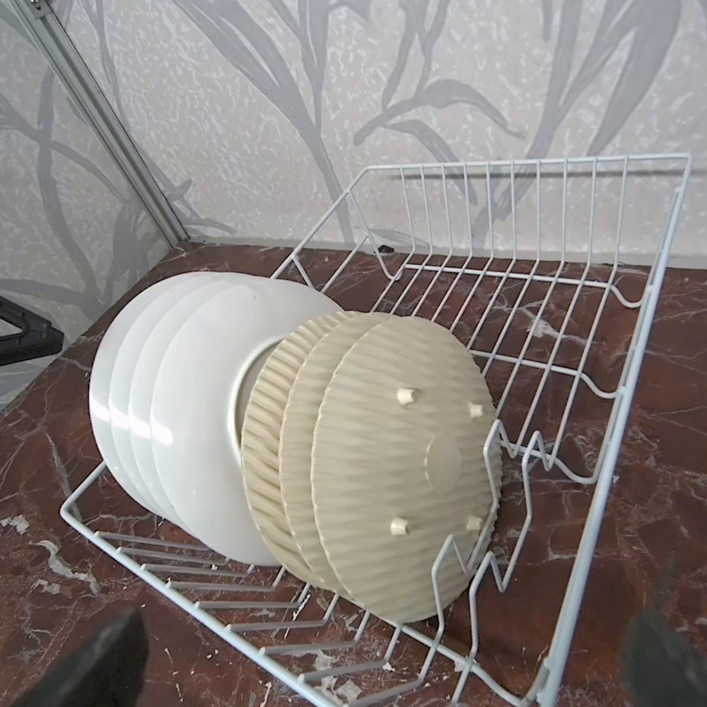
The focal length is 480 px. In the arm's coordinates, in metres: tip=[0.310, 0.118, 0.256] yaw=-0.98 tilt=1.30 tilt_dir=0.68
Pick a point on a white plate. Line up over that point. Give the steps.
White plate: pixel (231, 333)
Going straight down, the gripper lands: below the picture
Error right in the picture ≈ -0.126 m
Error up in the picture ≈ 0.207 m
Picture right, in the arm's axes = (cos(yaw), sin(yaw)) = (cos(-0.98), sin(-0.98)) = (0.557, -0.830)
Picture up, in the arm's axes = (-sin(yaw), cos(yaw)) = (0.830, 0.557)
Move = error right × picture right + error up × picture up = -0.126 × (0.557, -0.830) + 0.207 × (0.830, 0.557) = (0.102, 0.220) m
Target = tip + move = (0.310, 0.118) + (0.102, 0.220) = (0.412, 0.338) m
Distance to move = √(0.102² + 0.220²) = 0.242 m
Already lined up (within 0.02 m)? 0.242 ≥ 0.02, so no
